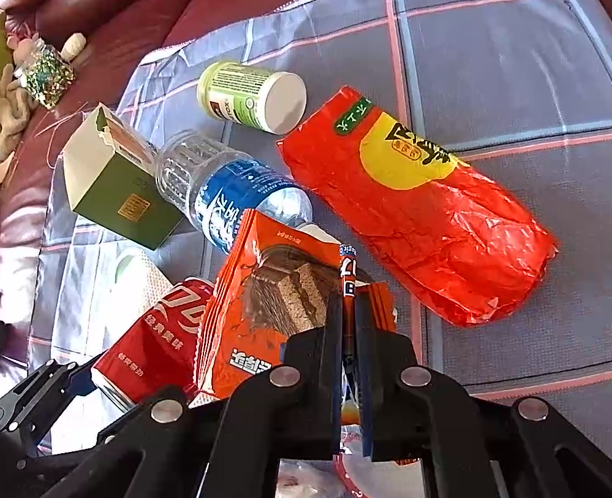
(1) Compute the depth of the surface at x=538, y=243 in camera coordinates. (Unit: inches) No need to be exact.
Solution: 6 in
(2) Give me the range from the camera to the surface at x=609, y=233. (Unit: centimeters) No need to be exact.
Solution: 17 cm
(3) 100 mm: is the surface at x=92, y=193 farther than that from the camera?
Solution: Yes
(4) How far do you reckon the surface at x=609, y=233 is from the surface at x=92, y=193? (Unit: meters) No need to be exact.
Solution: 0.35 m
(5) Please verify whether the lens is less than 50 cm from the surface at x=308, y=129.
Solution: Yes
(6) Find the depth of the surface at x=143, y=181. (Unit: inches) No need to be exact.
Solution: 11 in
